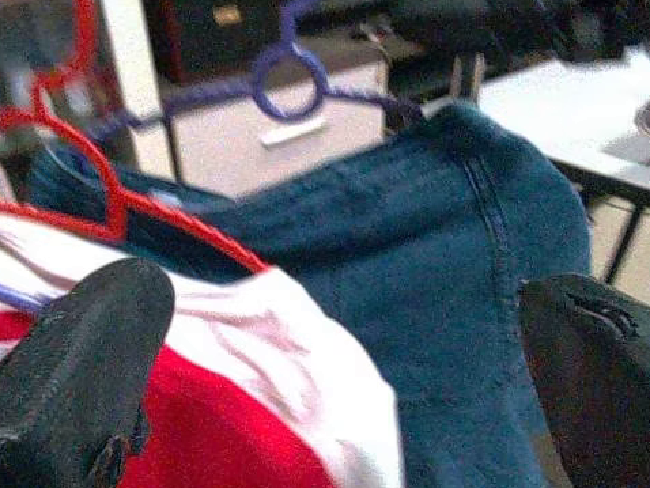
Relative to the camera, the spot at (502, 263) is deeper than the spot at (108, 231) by 3.7 in.
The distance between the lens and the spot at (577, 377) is 3.3 in.
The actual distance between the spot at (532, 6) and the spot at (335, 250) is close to 6.3 in.
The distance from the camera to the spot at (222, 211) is 12.1 in.
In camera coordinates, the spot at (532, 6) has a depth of 9.0 in.
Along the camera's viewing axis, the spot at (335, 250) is 12.9 in out.
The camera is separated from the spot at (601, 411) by 3.1 in.
